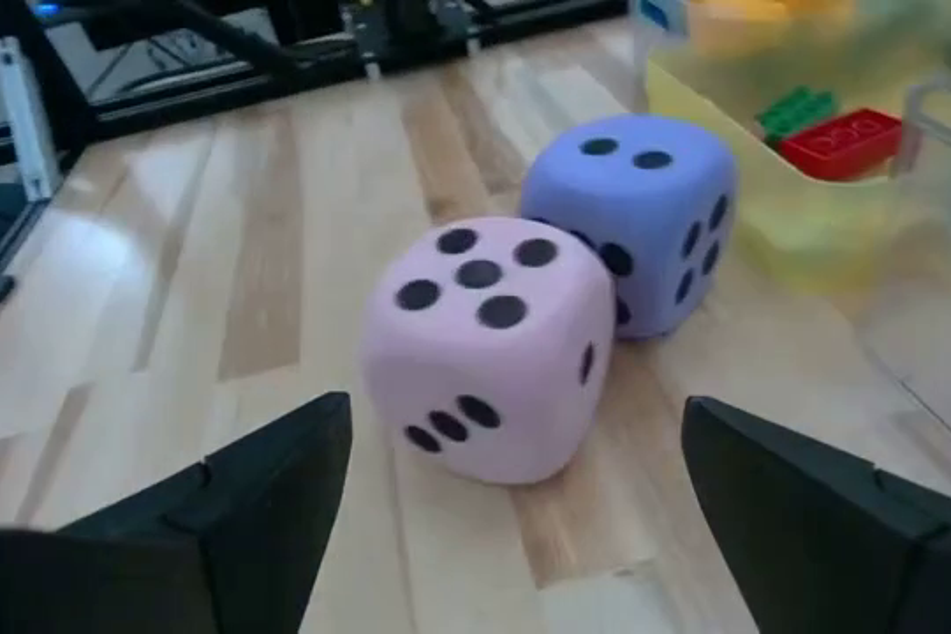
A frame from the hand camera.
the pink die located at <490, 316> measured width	9 cm.
